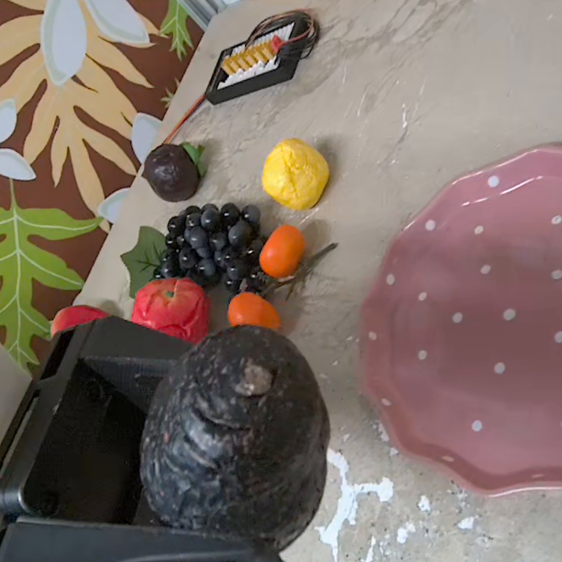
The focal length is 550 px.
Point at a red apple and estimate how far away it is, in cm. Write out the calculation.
Position in the image: (172, 302)
Edge pixels: (139, 292), (208, 318)
Apparent size = sqrt((208 - 139)**2 + (318 - 292)**2) = 74 px
Actual size ~ 6.2 cm
Distance = focal length * actual size / apparent size = 550 * 6.2 / 74 = 46.1 cm
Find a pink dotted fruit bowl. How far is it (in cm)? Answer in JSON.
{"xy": [550, 311], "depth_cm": 30.4}
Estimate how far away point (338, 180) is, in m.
0.480
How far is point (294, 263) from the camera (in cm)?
44.9
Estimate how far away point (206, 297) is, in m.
0.493
